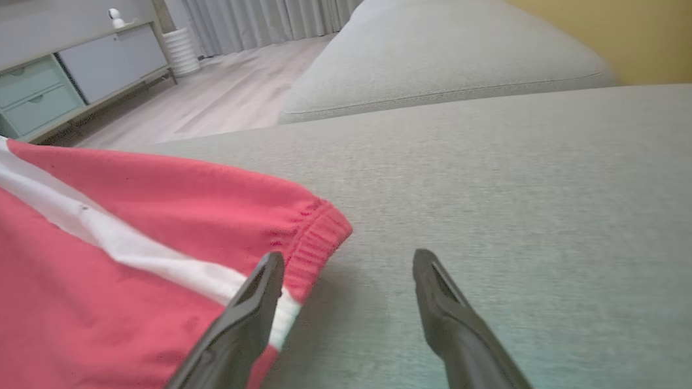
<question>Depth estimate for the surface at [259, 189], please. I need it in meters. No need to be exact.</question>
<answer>It's roughly 0.16 meters from the lens.</answer>
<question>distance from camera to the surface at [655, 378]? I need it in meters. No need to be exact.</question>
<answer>It's 0.10 meters away.</answer>
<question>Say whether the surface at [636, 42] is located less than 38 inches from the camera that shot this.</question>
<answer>Yes</answer>
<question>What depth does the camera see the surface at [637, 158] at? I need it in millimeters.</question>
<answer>The depth is 202 millimeters.</answer>
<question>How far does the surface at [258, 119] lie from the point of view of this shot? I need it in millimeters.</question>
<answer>Roughly 1644 millimeters from the viewpoint.</answer>
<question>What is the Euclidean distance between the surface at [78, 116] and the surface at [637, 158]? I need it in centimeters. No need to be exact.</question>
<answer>~278 centimeters</answer>
